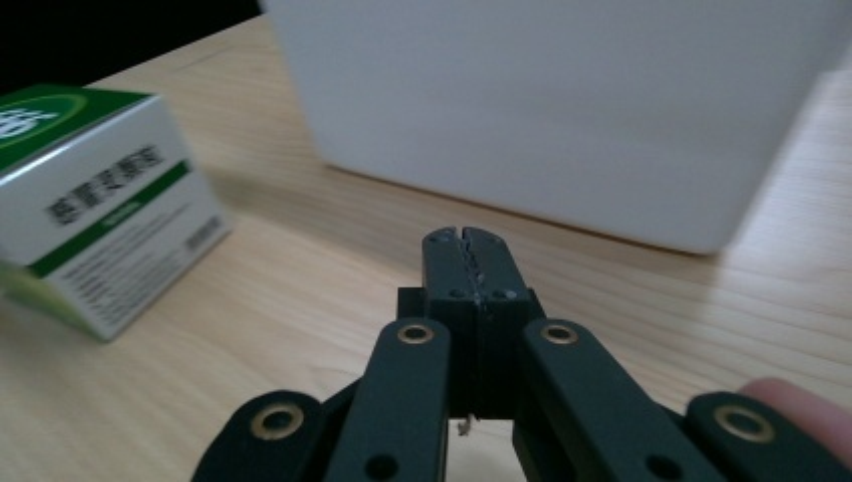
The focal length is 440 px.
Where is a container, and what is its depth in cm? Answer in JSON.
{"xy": [561, 111], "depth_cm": 16.2}
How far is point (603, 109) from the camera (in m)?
0.153
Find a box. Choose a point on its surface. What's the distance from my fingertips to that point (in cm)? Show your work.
Where the fingertips would meet: pixel (459, 266), depth ≈ 11.2 cm
Box: pixel (95, 211), depth ≈ 16.4 cm
Forward = object depth − fingertip depth = 16.4 − 11.2 = 5.2 cm
Right of the fingertips ≈ -13.4 cm
Down from the fingertips ≈ -1.7 cm
Total distance = √(forward² + right² + down²) = √(5.2² + (-13.4)² + (-1.7)²) = 14.5 cm
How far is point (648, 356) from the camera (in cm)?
14.6
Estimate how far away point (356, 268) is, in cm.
19.6
